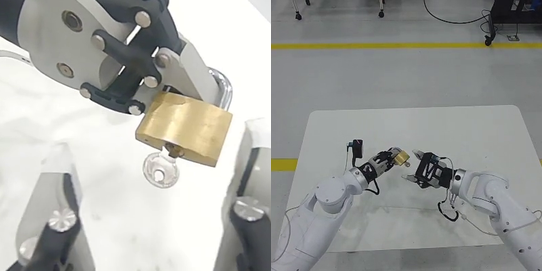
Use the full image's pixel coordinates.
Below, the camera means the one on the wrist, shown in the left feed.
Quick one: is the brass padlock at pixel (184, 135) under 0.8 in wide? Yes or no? No.
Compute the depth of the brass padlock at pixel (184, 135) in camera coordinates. 6.5 in.
